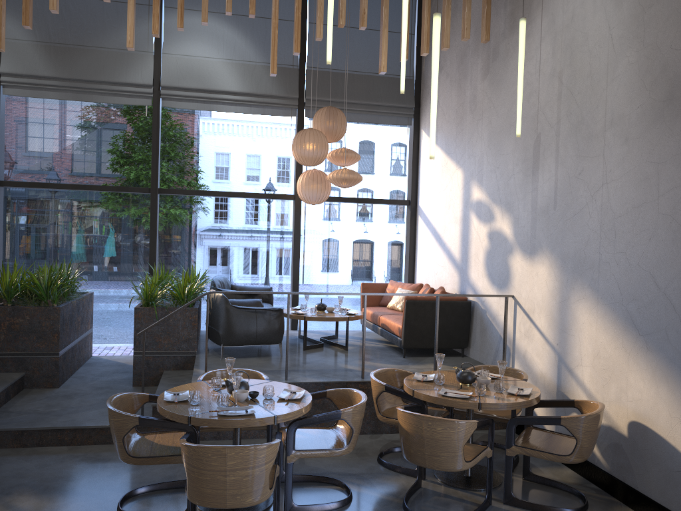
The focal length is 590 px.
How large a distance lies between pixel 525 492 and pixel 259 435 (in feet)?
8.01

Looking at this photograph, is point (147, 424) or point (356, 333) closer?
point (147, 424)

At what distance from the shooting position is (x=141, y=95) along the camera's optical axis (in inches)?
327

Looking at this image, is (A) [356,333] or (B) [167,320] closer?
(B) [167,320]

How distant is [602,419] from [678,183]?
1.94 metres

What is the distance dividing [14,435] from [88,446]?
24.7 inches

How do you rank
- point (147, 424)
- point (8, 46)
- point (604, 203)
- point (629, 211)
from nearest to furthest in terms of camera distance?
point (147, 424) → point (629, 211) → point (604, 203) → point (8, 46)

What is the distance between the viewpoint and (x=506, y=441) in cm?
434

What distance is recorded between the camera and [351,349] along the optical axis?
743cm

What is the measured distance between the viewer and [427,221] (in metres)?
8.74

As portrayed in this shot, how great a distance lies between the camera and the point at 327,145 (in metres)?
7.43

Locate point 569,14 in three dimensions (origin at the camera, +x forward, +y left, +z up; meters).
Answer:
(5.31, -2.06, 2.17)

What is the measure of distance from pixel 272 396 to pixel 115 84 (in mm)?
5905

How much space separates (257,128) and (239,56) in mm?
17325

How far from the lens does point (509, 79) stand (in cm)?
638

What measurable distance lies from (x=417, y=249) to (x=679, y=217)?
5242mm

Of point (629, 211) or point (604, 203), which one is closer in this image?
point (629, 211)

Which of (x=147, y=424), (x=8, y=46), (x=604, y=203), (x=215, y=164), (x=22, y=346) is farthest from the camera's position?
(x=215, y=164)

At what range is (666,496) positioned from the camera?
4.04 meters

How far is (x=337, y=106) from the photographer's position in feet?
29.1

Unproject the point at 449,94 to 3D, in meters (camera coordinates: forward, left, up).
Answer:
(8.04, -1.48, 2.20)

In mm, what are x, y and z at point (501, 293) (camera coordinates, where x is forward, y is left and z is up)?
(6427, -1758, -410)

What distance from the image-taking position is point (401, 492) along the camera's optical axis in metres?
4.51
